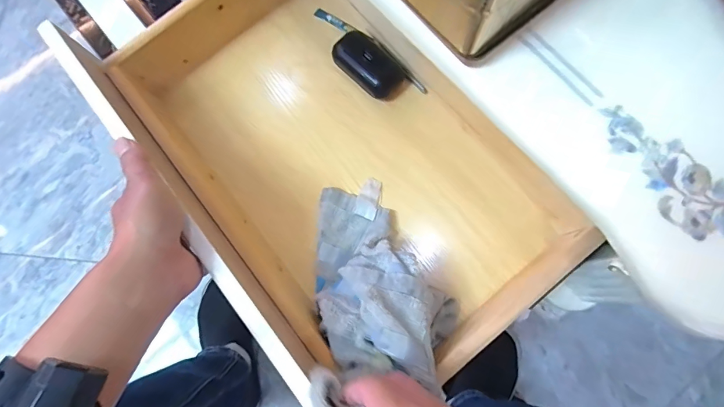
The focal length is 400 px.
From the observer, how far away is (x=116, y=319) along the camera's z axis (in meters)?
0.26

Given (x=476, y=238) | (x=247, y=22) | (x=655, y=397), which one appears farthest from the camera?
(x=655, y=397)

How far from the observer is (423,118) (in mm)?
473

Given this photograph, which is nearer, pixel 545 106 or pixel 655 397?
pixel 545 106

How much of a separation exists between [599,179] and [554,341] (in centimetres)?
53.0

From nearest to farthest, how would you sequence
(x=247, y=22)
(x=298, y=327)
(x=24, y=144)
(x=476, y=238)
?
(x=298, y=327)
(x=476, y=238)
(x=247, y=22)
(x=24, y=144)

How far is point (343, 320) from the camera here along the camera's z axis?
358 millimetres

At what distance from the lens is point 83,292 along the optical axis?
0.843 feet

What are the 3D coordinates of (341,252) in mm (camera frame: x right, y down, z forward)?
(-22, 54, 439)

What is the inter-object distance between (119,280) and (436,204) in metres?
0.32

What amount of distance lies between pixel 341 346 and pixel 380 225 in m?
0.14

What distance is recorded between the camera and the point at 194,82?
0.50 m

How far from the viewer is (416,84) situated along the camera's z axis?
0.48 m

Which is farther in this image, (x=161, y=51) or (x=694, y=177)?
(x=161, y=51)

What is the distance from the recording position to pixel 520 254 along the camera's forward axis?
43.1cm

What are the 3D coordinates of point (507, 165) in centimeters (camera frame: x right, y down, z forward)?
(15.9, -4.1, 43.6)

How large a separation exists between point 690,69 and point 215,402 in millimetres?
591

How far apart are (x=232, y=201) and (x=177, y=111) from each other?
163 mm

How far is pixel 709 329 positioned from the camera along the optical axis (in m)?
0.26

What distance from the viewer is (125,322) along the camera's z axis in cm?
26.4

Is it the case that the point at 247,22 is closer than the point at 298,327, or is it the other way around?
the point at 298,327

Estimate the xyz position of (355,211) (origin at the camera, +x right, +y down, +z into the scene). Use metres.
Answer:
(-0.007, 0.009, 0.448)

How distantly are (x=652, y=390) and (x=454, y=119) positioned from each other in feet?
2.06
